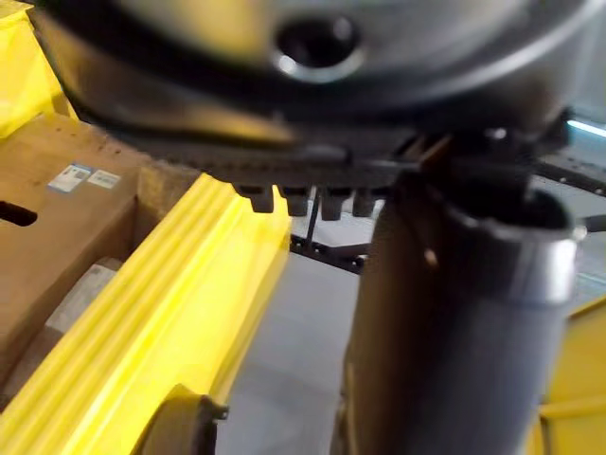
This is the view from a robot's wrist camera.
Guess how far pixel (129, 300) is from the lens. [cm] 20.2 cm
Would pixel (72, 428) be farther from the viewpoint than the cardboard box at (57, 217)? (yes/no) no
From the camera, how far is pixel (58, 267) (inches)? 14.3 in
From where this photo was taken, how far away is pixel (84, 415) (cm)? 16.2 cm
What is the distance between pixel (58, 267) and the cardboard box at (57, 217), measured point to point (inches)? 3.4 in
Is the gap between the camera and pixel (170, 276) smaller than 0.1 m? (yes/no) no
